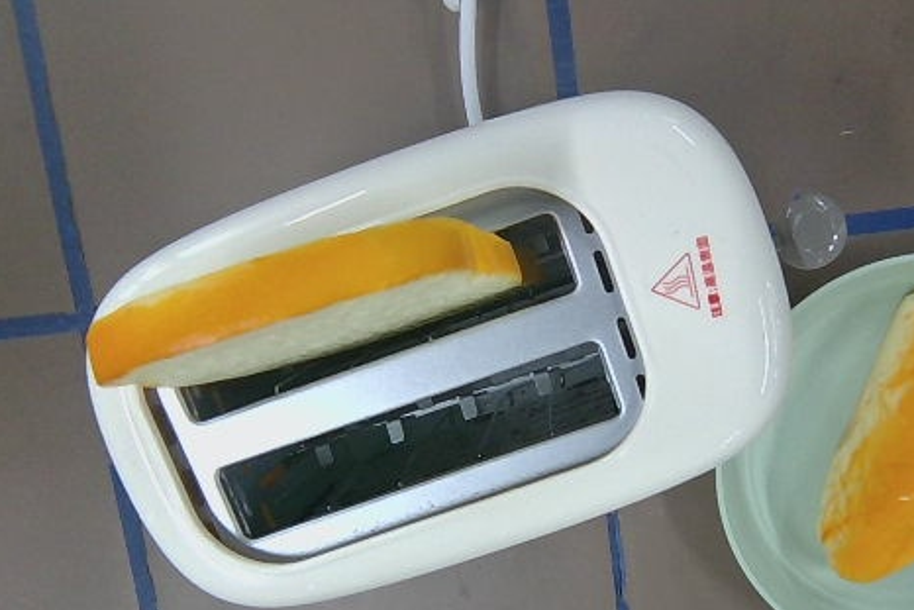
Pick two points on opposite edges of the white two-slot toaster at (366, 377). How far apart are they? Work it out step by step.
Physical size: about 21.7 cm
Edges: (114, 464), (771, 239)
Size in pixels = sqrt((771 - 114)^2 + (464 - 239)^2) = 694 px
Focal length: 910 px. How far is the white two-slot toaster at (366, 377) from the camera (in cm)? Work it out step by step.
Distance = focal length * physical size / size in pixels = 910 * 21.7 / 694 = 28.5 cm
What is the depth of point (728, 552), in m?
0.46
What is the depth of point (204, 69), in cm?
41.9
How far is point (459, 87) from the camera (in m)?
0.42
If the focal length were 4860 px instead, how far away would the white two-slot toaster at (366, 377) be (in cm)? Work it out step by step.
Distance = focal length * physical size / size in pixels = 4860 * 21.7 / 694 = 152.0 cm
